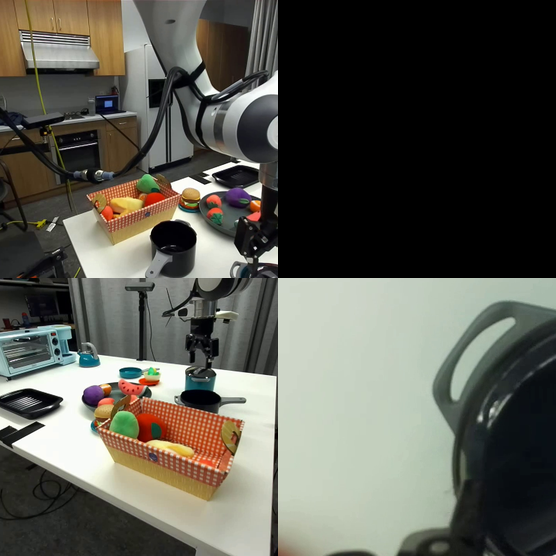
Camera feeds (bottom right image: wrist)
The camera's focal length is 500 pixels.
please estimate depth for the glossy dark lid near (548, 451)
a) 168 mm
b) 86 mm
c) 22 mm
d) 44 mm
a) 168 mm
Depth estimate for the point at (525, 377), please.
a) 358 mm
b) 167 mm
b) 167 mm
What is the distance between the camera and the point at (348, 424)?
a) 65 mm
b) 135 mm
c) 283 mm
c) 283 mm
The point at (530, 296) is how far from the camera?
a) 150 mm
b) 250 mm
b) 250 mm
